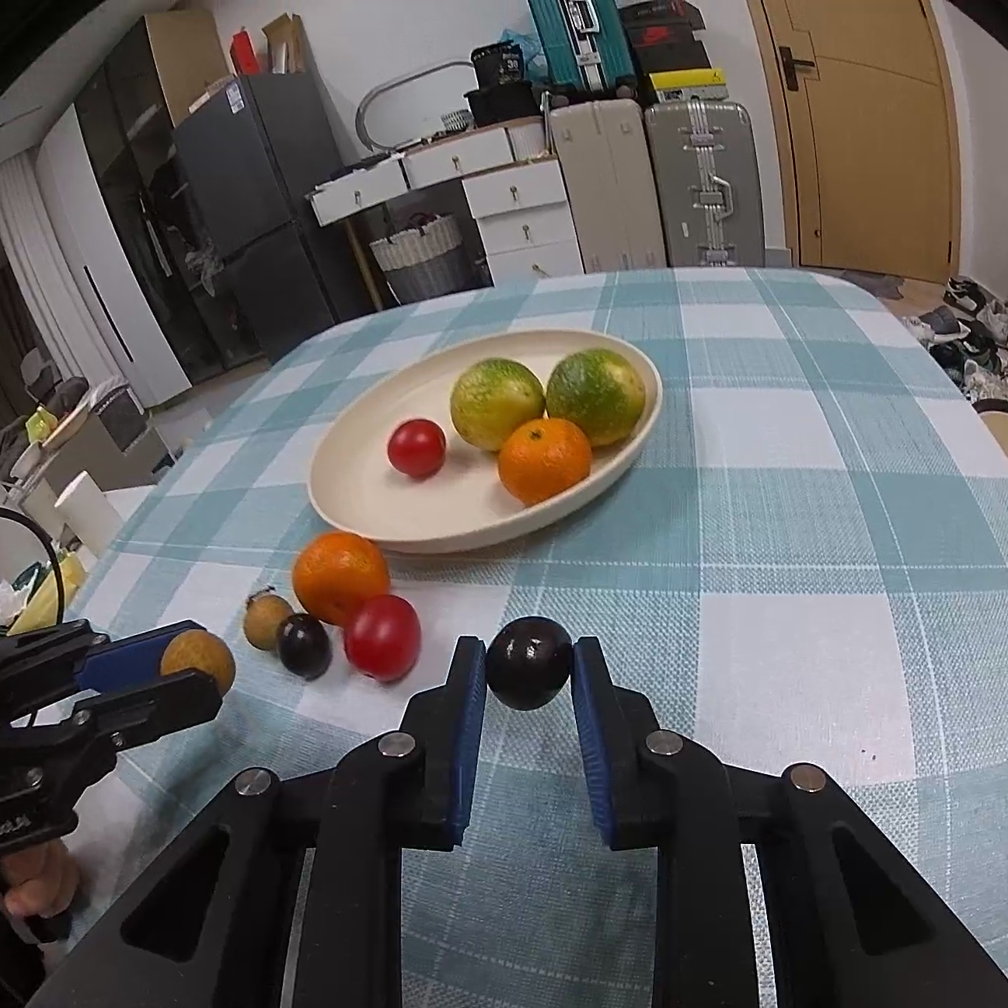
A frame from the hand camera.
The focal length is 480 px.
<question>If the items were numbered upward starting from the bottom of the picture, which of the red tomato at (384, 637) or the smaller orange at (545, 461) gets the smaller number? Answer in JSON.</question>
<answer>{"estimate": "the red tomato"}</answer>
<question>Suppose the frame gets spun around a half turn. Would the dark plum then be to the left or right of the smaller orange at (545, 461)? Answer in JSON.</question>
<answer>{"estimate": "right"}</answer>
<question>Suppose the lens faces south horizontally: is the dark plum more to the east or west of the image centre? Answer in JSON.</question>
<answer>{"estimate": "east"}</answer>
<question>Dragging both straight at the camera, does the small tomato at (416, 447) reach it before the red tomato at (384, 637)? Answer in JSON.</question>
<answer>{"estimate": "no"}</answer>
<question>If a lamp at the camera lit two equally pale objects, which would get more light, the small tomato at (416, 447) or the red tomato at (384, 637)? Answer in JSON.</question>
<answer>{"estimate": "the red tomato"}</answer>
